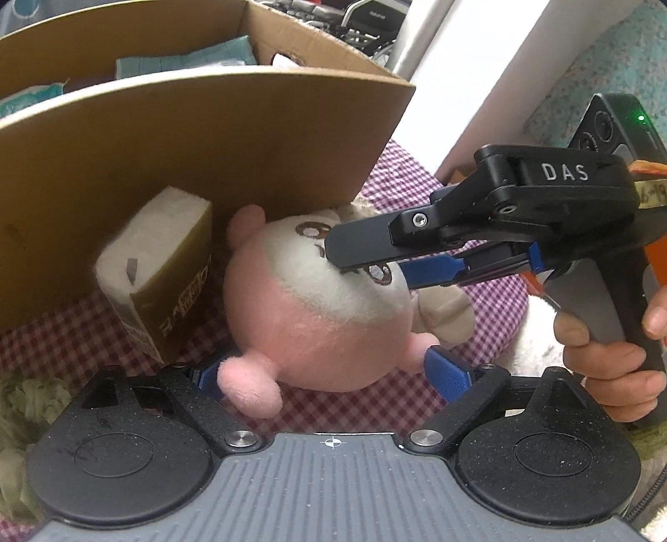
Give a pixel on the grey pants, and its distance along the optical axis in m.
Not in the image
Measure how much further back the spot at pixel (414,27) is relative to the spot at pixel (211,39). In m, please.
0.492 metres
Has the cardboard box at (208,138) got more than 0.2 metres of space between it and the camera? Yes or no?
No
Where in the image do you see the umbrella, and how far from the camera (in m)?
Umbrella not visible
